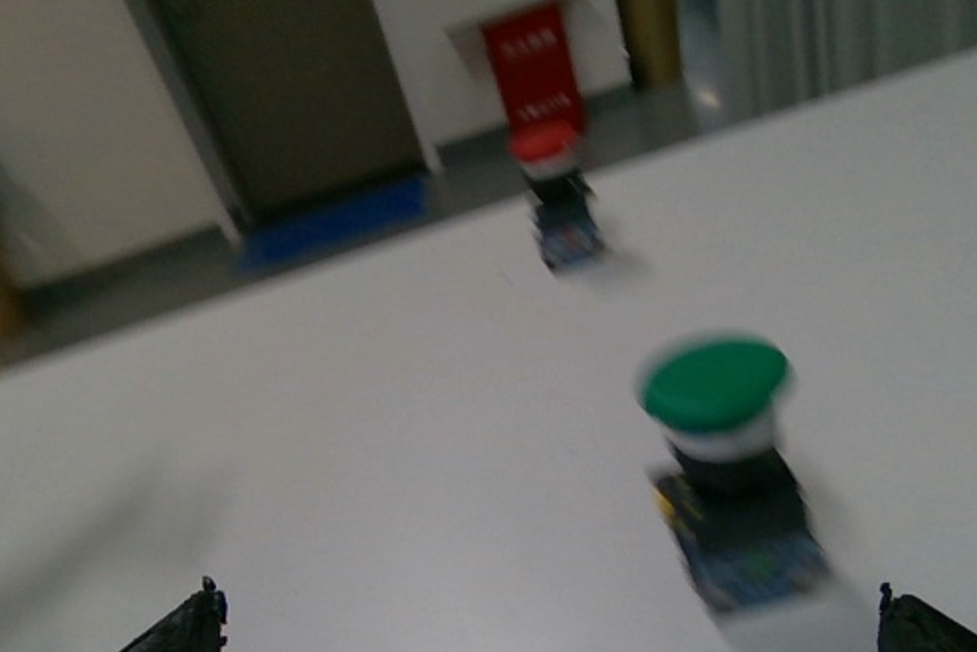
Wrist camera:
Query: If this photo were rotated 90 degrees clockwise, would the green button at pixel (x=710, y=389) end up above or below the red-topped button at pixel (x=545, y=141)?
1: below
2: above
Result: 1
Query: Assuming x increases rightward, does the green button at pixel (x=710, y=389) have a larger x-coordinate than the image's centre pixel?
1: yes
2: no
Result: 1
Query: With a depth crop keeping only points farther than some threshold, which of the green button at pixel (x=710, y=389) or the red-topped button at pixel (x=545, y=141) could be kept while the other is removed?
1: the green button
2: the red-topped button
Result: 2
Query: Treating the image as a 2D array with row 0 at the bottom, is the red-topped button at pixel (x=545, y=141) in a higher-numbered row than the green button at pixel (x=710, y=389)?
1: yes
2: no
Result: 1
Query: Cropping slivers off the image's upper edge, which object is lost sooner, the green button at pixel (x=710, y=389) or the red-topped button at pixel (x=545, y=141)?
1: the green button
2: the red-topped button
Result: 2
